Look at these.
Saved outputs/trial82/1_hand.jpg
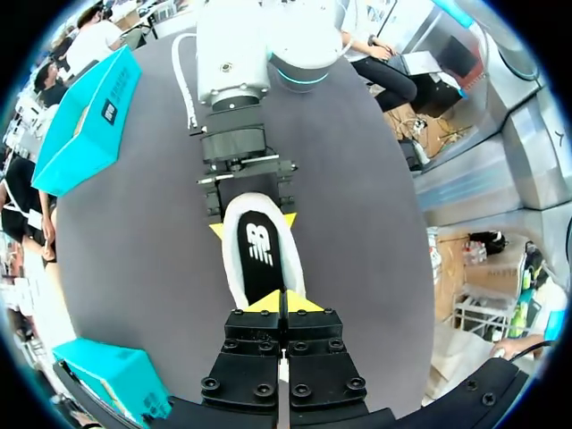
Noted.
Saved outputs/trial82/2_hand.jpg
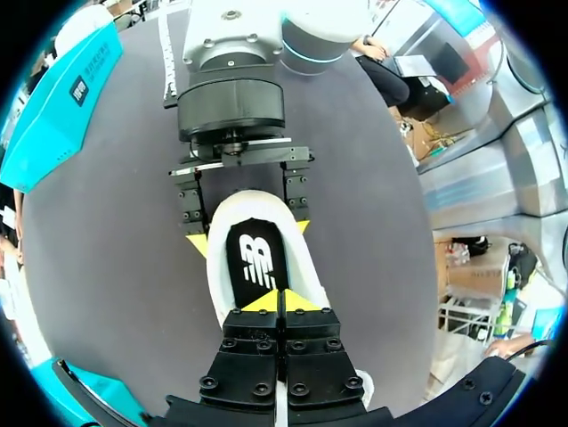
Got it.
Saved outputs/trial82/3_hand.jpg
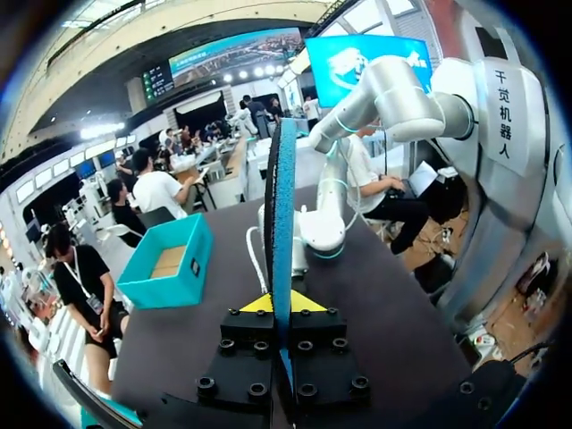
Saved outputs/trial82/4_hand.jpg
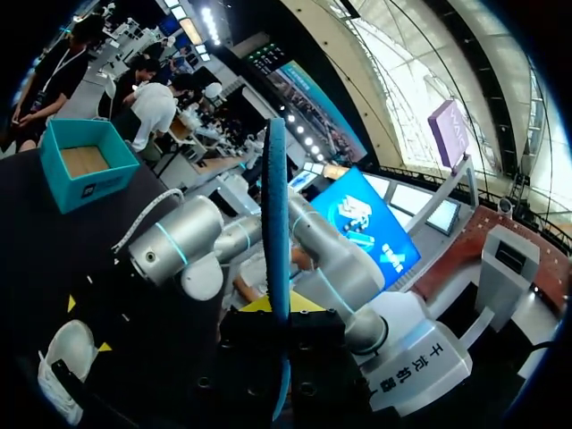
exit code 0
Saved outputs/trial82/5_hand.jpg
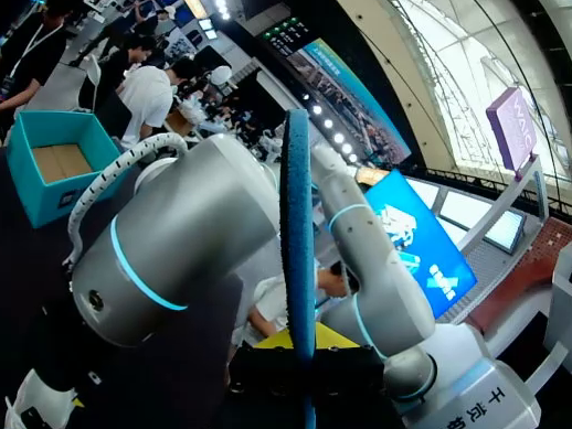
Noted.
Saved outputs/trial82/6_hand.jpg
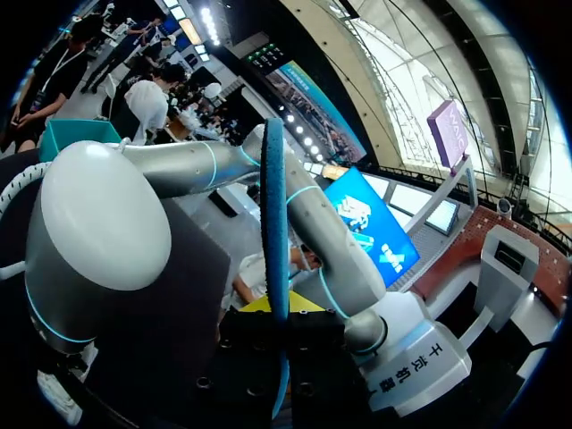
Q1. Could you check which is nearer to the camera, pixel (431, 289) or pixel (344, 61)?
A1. Pixel (431, 289).

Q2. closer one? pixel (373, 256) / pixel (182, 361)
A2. Pixel (182, 361).

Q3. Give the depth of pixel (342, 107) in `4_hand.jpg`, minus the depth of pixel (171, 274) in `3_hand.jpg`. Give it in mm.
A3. 4433 mm.

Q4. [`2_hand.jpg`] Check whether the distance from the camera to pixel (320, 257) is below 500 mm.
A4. Yes.

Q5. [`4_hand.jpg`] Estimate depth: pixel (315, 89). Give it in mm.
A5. Approximately 5003 mm.

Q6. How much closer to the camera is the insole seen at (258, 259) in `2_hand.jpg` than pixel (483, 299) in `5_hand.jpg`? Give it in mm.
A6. 1444 mm.

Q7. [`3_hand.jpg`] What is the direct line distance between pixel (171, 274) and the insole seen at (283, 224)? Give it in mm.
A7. Approximately 756 mm.

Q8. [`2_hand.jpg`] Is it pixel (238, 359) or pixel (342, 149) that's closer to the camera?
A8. Pixel (238, 359).

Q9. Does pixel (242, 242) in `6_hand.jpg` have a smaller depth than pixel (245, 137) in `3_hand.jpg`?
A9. Yes.

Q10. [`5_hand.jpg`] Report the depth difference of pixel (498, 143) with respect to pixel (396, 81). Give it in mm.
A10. Approximately -3234 mm.

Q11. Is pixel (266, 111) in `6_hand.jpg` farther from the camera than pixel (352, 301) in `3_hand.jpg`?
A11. Yes.

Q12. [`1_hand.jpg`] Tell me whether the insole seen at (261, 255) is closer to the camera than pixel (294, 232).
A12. Yes.

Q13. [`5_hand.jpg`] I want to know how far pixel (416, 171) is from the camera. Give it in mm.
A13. Approximately 5239 mm.

